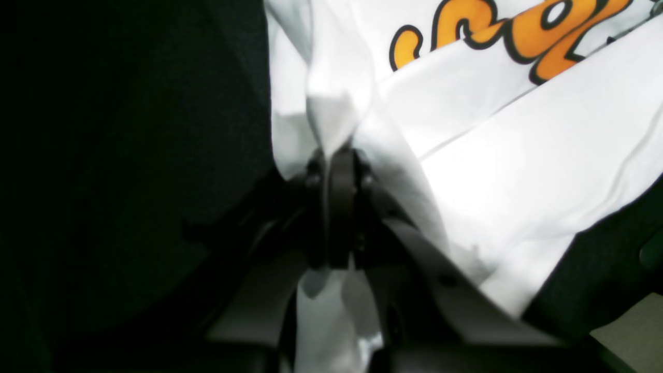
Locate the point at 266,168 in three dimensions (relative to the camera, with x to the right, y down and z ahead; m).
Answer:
(-0.045, -0.014, 0.181)

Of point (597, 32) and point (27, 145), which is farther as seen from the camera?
point (27, 145)

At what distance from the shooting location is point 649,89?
138 millimetres

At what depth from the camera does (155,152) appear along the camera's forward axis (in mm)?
189

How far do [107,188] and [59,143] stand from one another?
46 millimetres

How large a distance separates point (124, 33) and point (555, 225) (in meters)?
0.284

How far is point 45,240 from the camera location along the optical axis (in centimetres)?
20.4

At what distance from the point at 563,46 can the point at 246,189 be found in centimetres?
19.3

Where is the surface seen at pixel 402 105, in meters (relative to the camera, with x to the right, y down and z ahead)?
(0.033, -0.043, 0.143)

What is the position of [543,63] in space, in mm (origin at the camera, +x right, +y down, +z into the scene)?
(106, -65, 143)

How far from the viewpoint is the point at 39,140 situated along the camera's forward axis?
0.195 m

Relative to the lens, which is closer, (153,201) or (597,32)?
(597,32)

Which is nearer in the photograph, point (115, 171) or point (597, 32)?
point (597, 32)

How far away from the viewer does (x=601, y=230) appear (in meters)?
0.162

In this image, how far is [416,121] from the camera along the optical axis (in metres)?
0.147

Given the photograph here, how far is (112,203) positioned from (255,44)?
150 millimetres

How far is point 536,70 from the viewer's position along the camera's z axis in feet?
0.472

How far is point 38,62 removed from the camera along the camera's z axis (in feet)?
0.624

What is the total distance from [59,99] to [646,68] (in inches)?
13.85

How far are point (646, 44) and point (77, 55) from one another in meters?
0.333

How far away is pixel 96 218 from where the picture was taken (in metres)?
0.200
